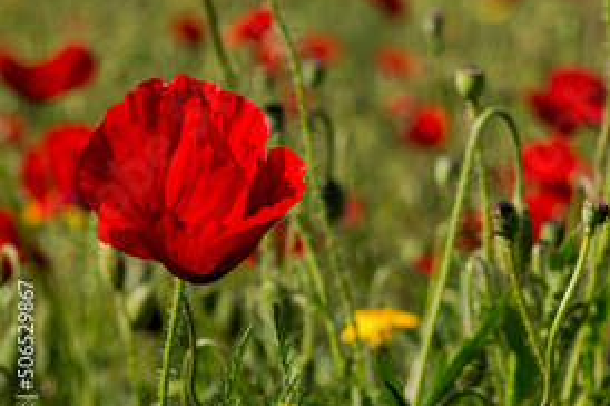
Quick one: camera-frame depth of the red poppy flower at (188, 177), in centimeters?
56.4
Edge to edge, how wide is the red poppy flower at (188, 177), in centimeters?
5.9
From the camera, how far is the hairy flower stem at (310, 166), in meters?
0.689
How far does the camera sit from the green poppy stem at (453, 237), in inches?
24.4
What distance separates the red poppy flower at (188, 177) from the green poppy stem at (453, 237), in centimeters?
9.6
